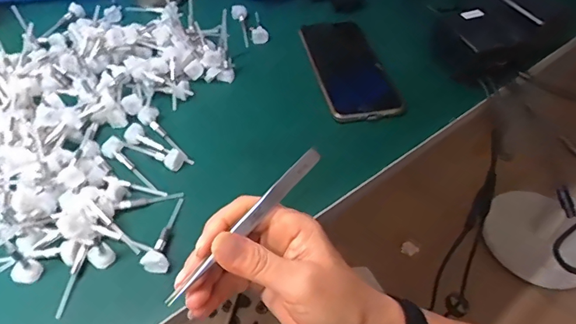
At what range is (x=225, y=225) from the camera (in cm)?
28.0

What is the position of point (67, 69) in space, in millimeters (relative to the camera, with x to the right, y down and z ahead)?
(-227, -96, 468)

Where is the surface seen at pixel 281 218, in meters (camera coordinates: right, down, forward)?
(-0.004, 0.036, 0.290)

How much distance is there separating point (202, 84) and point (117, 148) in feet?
0.396

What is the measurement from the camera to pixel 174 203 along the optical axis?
38.1 cm

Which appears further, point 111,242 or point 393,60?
point 393,60

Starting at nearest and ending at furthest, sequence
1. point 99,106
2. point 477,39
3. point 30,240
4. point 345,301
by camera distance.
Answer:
point 345,301, point 30,240, point 99,106, point 477,39

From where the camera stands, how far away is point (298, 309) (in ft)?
0.868

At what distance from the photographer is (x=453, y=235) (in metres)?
1.099

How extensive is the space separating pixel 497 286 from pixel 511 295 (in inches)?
2.00

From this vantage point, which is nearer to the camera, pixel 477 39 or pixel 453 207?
pixel 477 39

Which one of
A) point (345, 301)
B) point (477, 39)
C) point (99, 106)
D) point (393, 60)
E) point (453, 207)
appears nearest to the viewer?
point (345, 301)

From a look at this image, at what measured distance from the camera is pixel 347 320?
27.0 cm

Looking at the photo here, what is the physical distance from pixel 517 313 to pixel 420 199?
0.375 m

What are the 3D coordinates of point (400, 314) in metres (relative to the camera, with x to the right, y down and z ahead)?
(0.076, 0.103, 0.306)

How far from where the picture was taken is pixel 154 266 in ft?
1.102

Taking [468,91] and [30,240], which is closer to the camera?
[30,240]

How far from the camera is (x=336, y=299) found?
0.882 feet

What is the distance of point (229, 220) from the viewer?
28.3 cm

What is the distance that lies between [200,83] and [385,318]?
30.8 cm

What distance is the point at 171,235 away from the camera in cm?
36.0

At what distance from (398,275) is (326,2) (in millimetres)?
797

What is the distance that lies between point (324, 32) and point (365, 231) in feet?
2.305
